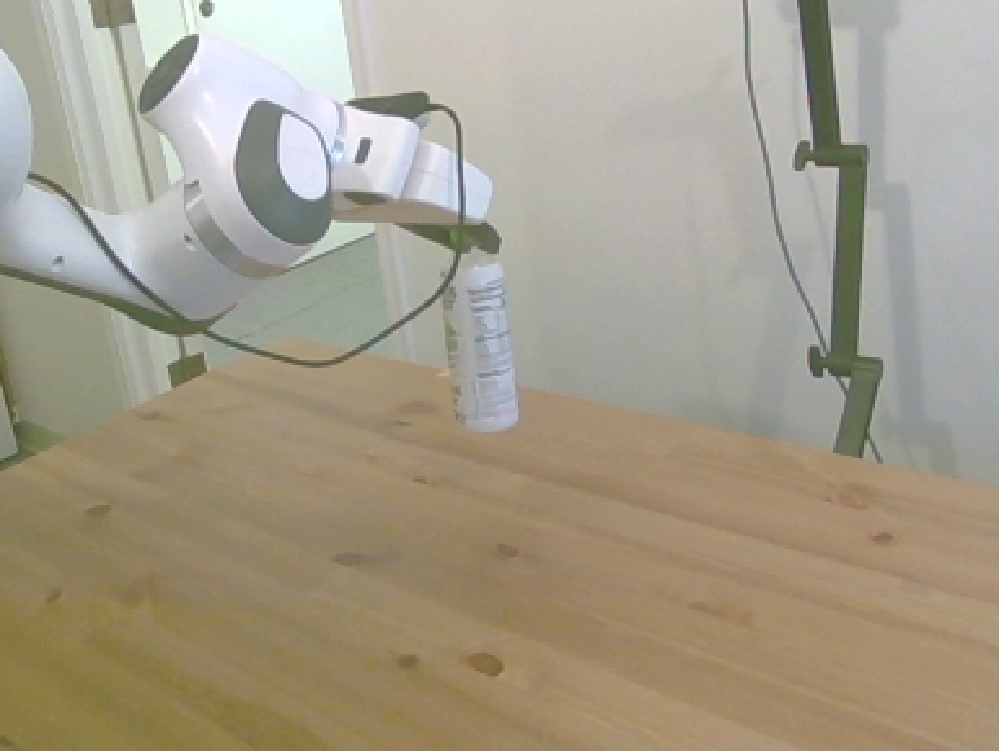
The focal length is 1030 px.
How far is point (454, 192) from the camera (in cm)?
78.2
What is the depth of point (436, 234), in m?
0.92
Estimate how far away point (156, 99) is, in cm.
70.3
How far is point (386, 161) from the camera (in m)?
0.76
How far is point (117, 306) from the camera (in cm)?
71.6
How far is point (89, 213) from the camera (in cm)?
70.3
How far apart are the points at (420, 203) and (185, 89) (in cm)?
19.2
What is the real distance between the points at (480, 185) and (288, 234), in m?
0.18
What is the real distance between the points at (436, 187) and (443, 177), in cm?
1.1
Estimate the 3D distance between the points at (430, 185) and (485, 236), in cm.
15.3
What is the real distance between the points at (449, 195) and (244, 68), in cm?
17.8
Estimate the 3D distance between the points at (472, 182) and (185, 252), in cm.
22.7
